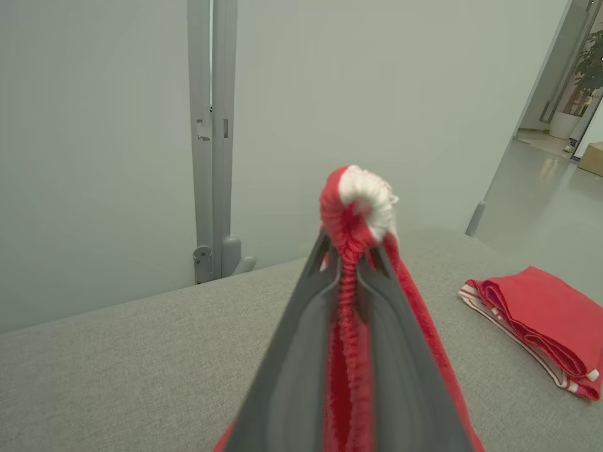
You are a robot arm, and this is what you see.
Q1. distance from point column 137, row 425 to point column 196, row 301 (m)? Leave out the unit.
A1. 0.131

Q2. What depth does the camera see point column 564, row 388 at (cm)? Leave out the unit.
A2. 29.5

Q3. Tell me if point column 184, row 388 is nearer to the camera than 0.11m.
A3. No.

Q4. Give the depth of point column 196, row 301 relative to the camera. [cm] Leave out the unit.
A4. 35.3

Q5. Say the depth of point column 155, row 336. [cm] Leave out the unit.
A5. 30.9

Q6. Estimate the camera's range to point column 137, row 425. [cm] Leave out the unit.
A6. 24.0

